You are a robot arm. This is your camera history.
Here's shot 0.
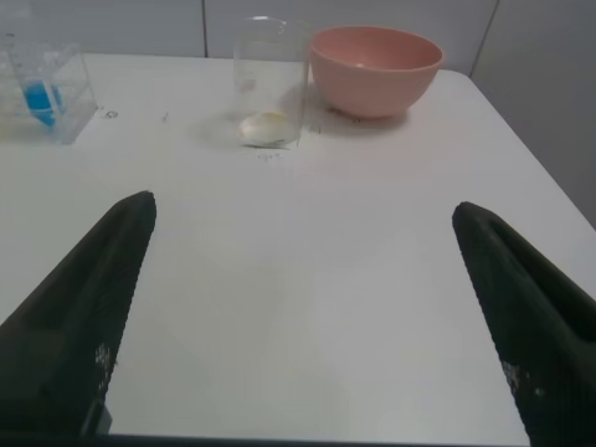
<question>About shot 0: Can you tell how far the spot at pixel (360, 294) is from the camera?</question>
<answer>0.282m.</answer>
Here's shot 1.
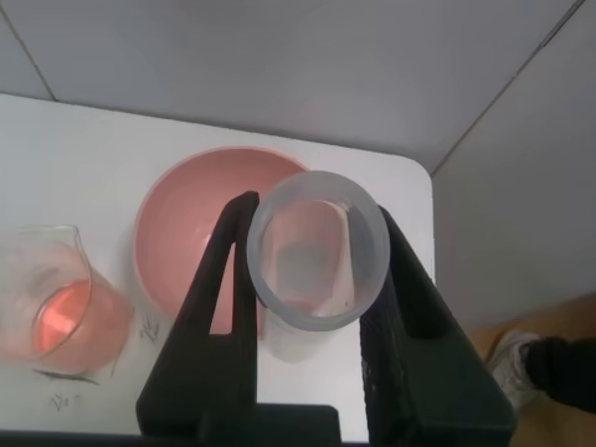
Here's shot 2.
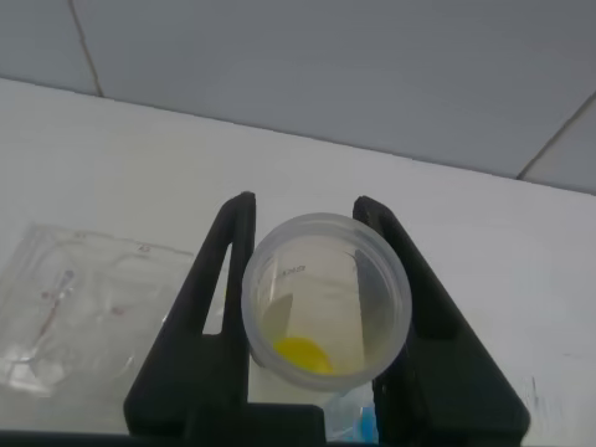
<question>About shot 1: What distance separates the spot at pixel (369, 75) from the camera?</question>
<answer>0.332m.</answer>
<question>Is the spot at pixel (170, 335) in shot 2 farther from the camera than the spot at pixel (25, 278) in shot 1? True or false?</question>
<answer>False.</answer>
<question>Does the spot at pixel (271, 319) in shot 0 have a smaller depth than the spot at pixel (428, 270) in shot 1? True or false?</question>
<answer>True.</answer>
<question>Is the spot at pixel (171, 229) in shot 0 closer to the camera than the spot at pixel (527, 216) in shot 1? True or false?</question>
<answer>True.</answer>
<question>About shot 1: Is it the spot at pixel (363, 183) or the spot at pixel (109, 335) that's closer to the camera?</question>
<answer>The spot at pixel (109, 335).</answer>
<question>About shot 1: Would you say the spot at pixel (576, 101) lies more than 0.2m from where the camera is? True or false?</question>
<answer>True.</answer>
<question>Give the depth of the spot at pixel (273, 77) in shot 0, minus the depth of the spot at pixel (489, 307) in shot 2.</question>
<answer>0.090m.</answer>
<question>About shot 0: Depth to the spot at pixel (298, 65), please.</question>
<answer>0.393m.</answer>
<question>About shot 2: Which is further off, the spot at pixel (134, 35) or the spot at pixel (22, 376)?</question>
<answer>The spot at pixel (134, 35).</answer>
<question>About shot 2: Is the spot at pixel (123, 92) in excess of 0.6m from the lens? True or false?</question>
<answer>False.</answer>
